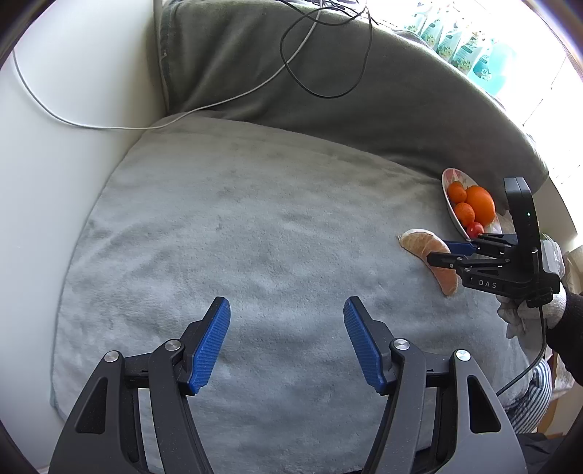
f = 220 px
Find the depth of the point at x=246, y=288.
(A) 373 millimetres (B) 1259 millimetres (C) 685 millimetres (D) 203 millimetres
(D) 203 millimetres
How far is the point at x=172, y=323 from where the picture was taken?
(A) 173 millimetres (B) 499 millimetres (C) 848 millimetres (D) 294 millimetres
(A) 173 millimetres
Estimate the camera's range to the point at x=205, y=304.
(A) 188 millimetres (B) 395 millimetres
(A) 188 millimetres
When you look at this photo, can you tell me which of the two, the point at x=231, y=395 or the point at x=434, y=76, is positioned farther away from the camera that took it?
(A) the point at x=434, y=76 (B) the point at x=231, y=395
(A) the point at x=434, y=76
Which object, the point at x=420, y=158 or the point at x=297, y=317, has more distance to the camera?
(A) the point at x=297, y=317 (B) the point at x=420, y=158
(B) the point at x=420, y=158
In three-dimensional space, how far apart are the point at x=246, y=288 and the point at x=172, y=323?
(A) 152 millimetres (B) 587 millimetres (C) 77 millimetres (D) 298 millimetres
(C) 77 millimetres
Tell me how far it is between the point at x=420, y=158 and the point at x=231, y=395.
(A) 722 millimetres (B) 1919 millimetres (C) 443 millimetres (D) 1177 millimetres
(C) 443 millimetres
